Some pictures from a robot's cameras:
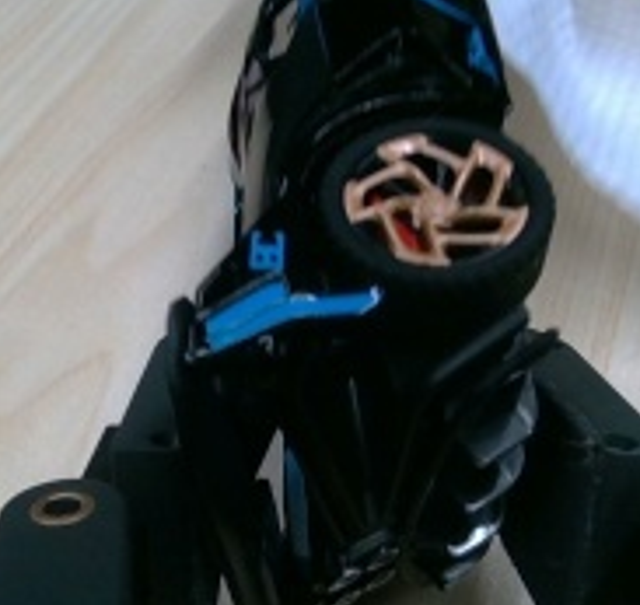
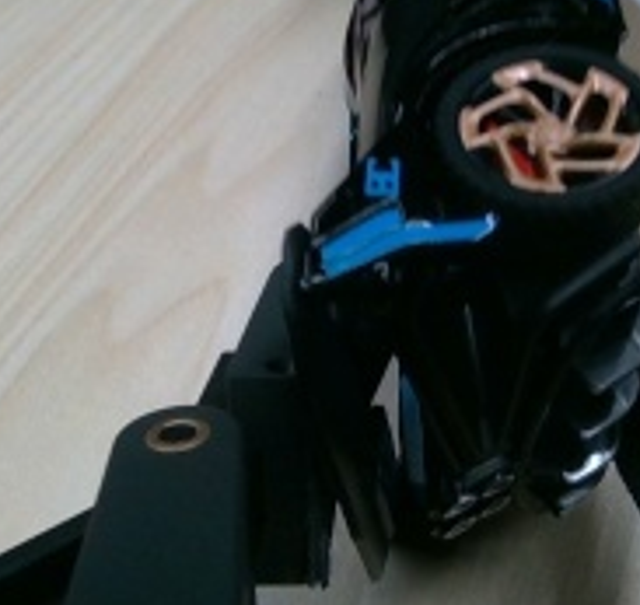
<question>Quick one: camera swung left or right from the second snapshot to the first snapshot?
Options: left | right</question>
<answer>right</answer>
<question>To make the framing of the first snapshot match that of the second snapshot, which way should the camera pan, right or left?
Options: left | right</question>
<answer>left</answer>
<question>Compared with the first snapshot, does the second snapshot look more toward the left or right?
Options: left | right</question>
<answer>left</answer>
